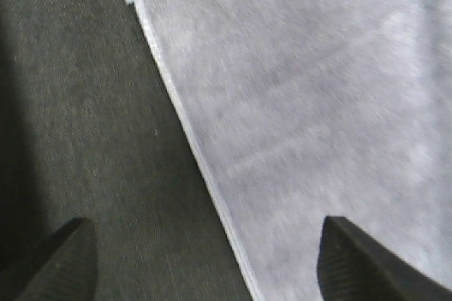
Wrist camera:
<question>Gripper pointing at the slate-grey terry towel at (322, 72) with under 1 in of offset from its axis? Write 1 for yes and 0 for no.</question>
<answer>0</answer>
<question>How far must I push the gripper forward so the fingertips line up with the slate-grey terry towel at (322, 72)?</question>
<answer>12.6 cm.</answer>
